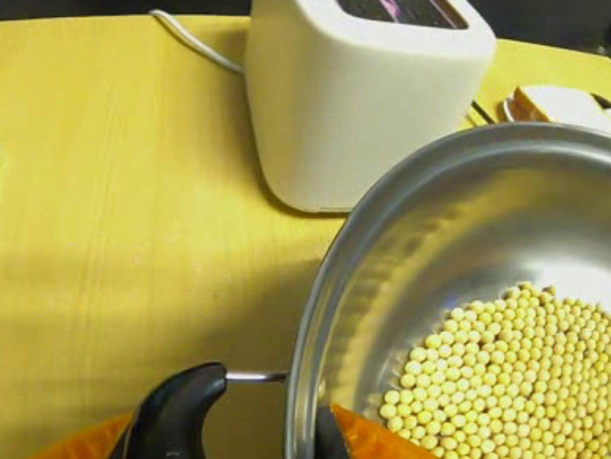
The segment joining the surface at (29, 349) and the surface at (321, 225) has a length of 225 mm.
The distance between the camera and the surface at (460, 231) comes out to 224 mm.
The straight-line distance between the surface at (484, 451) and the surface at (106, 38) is 539 mm.
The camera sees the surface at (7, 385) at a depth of 245 mm.
